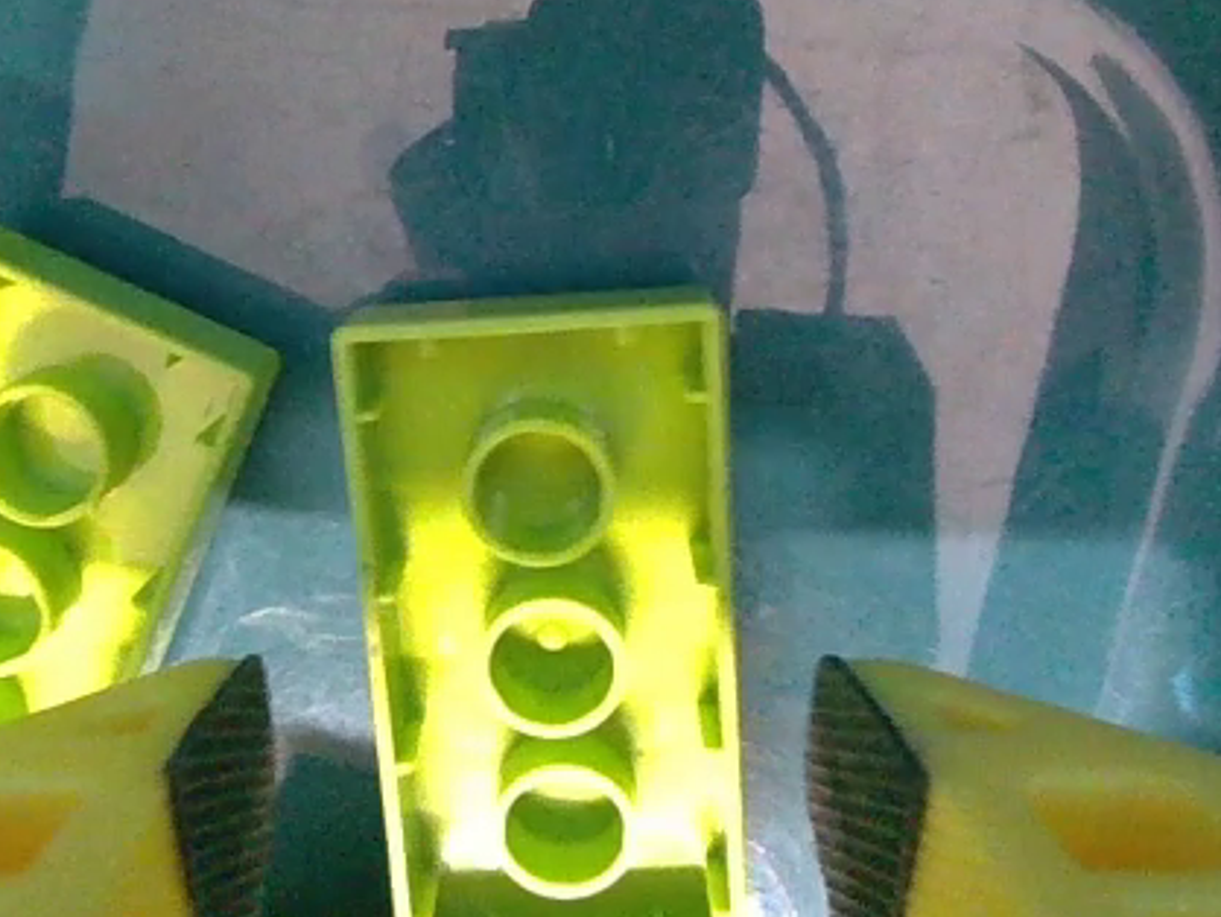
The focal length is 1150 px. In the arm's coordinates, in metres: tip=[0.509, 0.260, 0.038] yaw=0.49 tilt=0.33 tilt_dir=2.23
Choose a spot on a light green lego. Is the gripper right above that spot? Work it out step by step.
Light green lego: at (536, 442)
Going straight down, the gripper lands at: (545, 678)
Gap right in the picture ≈ -0.001 m
Gap up in the picture ≈ 0.021 m
Picture right, in the arm's axes = (cos(yaw), sin(yaw)) = (cos(0.49), sin(0.49)) = (0.882, 0.471)
Picture up, in the arm's axes = (-sin(yaw), cos(yaw)) = (-0.471, 0.882)
Move = gap right × picture right + gap up × picture up = -0.001 × (0.882, 0.471) + 0.021 × (-0.471, 0.882) = (-0.011, 0.018) m
Goal = tip + move = (0.509, 0.260) + (-0.011, 0.018) = (0.498, 0.278) m
Distance to move = √((-0.011)² + 0.018²) = 0.021 m
Lined up (within 0.02 m)? 0.021 ≥ 0.02, so no
